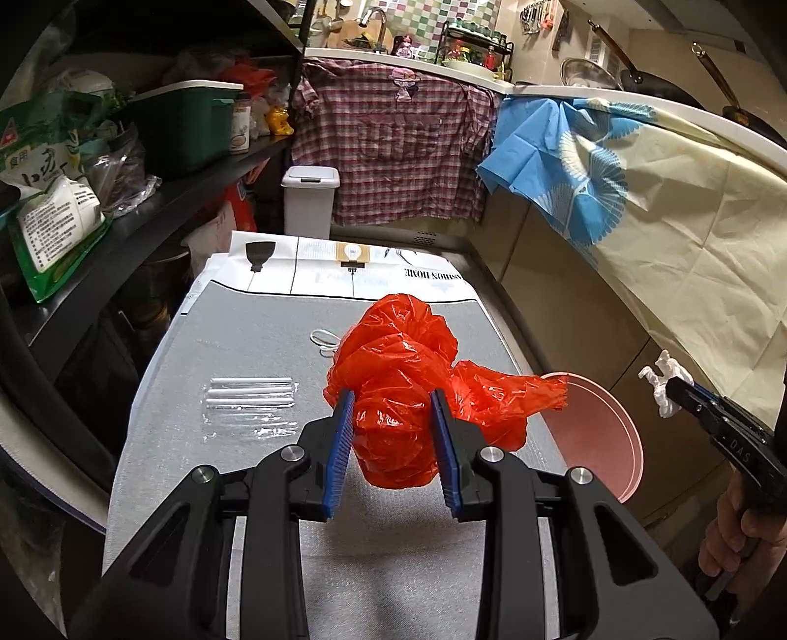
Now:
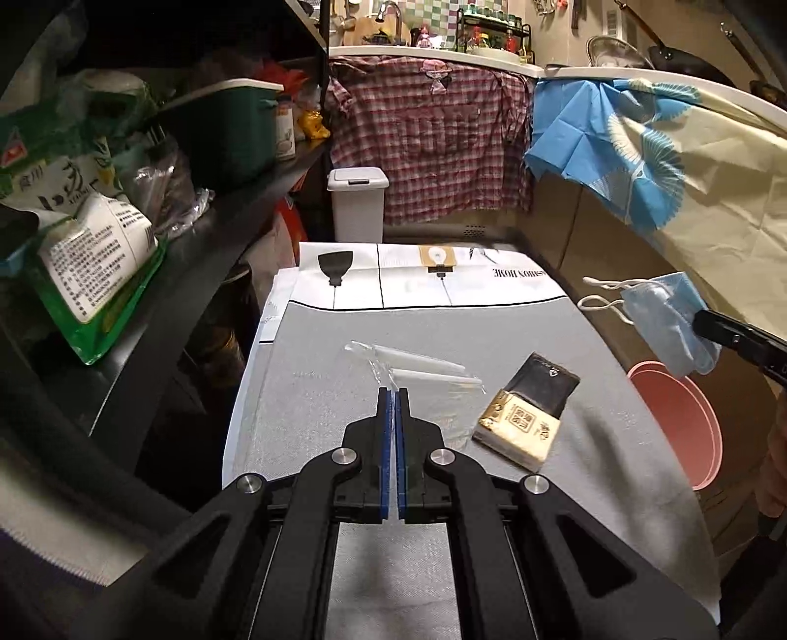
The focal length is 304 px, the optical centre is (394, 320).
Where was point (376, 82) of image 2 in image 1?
[344, 85]
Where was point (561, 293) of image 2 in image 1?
[471, 297]
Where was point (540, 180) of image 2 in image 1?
[493, 193]
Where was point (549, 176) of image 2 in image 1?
[501, 190]
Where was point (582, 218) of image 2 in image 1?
[526, 232]
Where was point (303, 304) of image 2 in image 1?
[222, 285]
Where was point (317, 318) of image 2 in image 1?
[231, 297]
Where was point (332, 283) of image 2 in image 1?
[253, 269]
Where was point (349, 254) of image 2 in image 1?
[272, 244]
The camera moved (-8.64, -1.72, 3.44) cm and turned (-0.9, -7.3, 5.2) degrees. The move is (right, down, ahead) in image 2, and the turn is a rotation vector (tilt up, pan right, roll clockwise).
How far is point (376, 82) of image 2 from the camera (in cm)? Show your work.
In image 1: (344, 85)
Lens distortion: too large to triangulate
Depth ≈ 81.1 cm
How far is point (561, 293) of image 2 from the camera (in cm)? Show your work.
In image 1: (471, 297)
Lens distortion: too large to triangulate
Depth ≈ 43.7 cm
